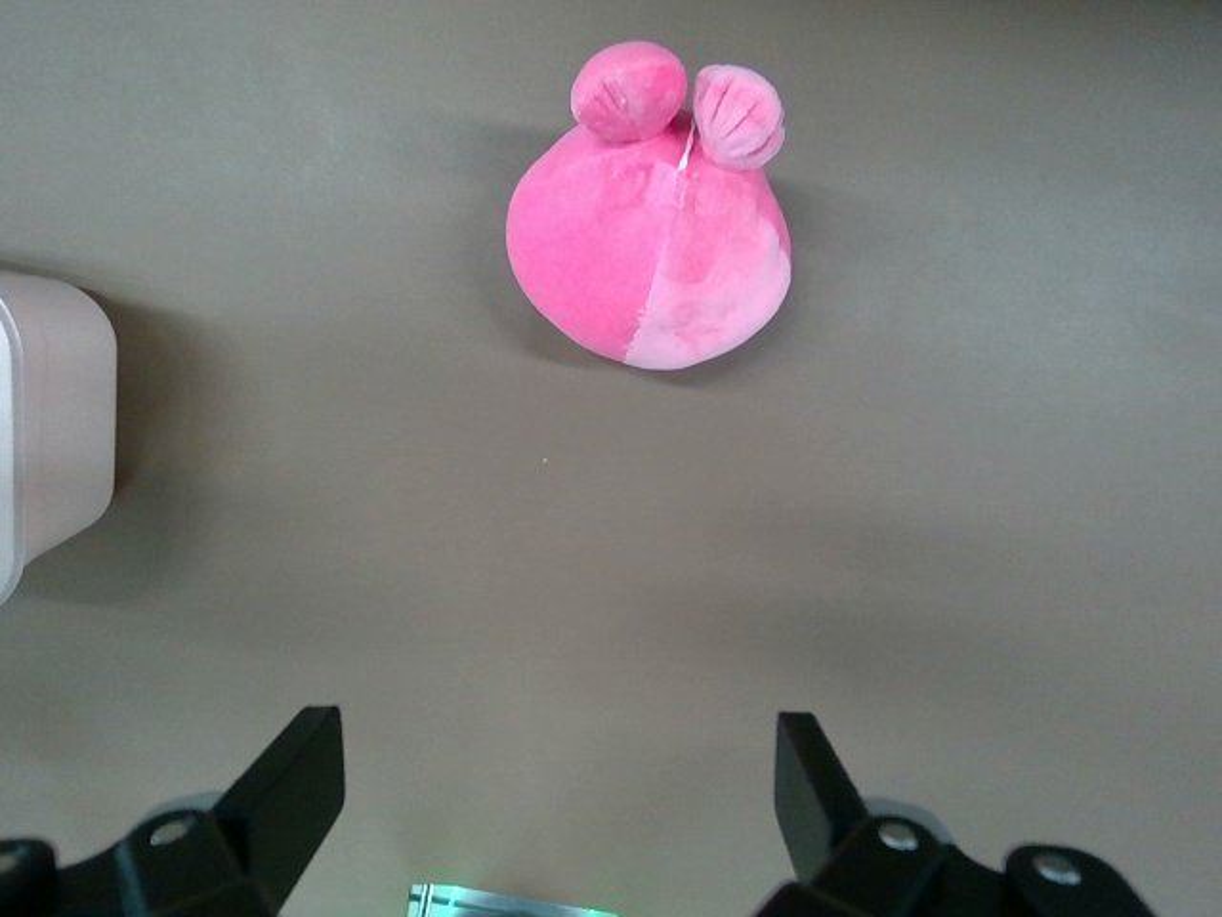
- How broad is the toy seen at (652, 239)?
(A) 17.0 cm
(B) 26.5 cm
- (A) 17.0 cm
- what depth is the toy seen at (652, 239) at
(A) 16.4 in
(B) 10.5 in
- (A) 16.4 in
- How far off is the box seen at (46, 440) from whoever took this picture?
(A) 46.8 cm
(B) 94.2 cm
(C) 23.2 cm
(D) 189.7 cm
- (A) 46.8 cm
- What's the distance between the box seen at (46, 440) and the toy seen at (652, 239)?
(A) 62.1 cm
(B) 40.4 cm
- (B) 40.4 cm
